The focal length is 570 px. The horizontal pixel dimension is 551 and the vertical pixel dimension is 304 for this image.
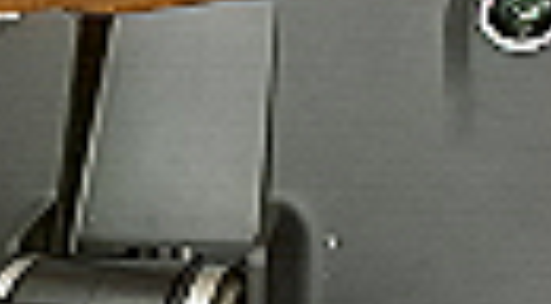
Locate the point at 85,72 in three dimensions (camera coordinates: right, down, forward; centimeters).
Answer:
(-18.0, -7.5, 53.3)

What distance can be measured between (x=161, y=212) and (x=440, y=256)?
9.07 inches

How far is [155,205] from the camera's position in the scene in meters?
0.495

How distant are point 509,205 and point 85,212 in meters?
0.348

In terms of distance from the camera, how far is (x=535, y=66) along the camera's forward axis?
0.418 meters

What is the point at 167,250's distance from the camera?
47.3 cm

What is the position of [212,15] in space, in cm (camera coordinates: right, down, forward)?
(-6.0, -12.6, 54.1)

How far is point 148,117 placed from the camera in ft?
1.727

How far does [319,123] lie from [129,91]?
19.9cm

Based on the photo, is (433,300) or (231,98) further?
(231,98)

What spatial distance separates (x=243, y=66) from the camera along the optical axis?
516mm

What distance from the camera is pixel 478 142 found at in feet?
1.370

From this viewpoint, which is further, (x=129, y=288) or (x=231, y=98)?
(x=231, y=98)

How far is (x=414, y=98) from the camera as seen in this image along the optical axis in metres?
0.436

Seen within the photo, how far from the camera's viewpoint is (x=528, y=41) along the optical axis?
16.58 inches

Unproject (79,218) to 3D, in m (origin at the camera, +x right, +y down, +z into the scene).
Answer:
(-0.178, 0.060, 0.502)

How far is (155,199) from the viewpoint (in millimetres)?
497

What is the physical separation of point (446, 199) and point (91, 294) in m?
0.249

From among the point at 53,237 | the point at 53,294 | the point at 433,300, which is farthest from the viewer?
the point at 53,237

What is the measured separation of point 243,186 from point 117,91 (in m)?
0.166

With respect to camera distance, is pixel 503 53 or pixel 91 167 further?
pixel 91 167

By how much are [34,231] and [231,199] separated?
0.180 metres

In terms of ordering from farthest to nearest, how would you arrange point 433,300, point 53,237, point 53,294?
1. point 53,237
2. point 433,300
3. point 53,294
